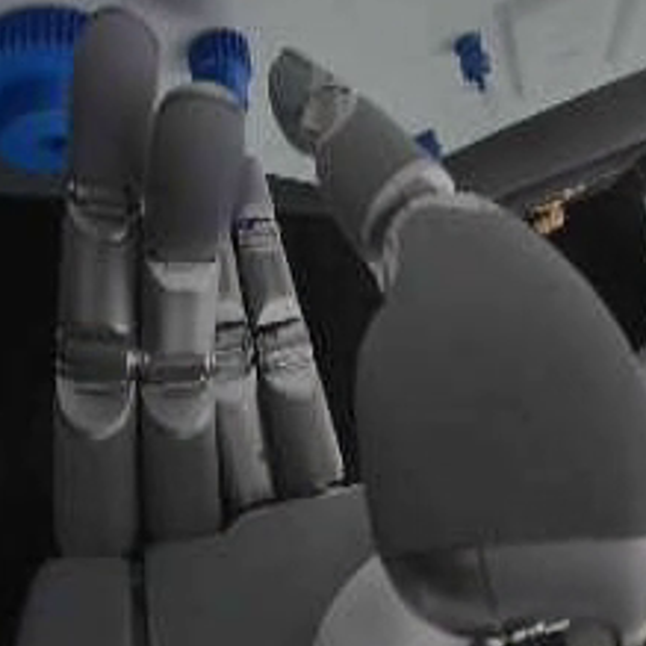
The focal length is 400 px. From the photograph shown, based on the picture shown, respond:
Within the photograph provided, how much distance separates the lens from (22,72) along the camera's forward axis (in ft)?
0.272

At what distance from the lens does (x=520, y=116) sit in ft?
0.879

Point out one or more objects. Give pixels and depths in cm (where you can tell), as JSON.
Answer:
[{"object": "ribbed blue wheel", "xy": [25, 87], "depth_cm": 8.6}, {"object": "small blue peg", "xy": [225, 60]}]

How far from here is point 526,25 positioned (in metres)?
0.136

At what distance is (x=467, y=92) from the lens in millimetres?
206

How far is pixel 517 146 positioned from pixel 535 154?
0.067m

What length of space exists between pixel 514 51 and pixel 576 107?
0.194 m

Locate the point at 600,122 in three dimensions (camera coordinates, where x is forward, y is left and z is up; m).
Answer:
(0.355, -0.311, 0.173)

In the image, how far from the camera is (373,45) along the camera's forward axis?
0.473 feet

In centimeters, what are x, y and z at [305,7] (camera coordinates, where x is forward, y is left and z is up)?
(11.5, 0.7, 8.3)

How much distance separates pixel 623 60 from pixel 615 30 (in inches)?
2.58

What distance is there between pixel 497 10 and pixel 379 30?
0.052 meters

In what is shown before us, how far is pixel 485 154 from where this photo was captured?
1.207 feet

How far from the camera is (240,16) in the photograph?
0.111 m

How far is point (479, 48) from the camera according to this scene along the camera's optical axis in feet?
0.489
